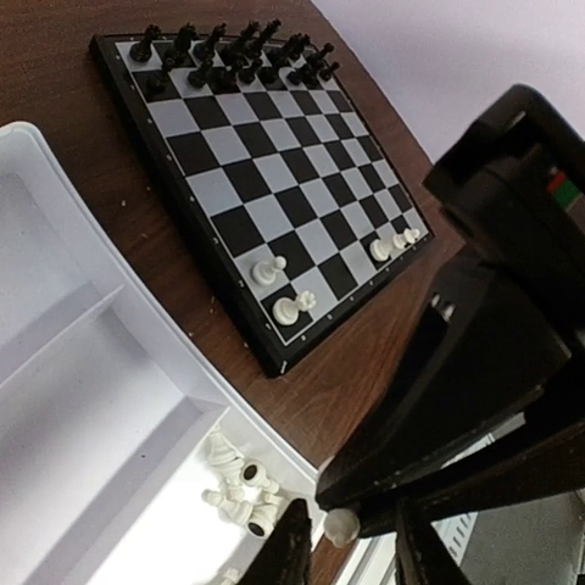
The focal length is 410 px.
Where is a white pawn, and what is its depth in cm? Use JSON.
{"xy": [265, 271], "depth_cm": 25.7}
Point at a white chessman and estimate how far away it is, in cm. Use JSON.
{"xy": [238, 512], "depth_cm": 20.0}
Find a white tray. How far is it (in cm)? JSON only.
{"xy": [87, 402], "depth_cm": 17.0}
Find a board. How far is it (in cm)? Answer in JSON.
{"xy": [268, 171], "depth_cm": 29.7}
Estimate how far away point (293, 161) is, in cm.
32.2
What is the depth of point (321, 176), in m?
0.34
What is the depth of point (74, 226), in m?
0.17
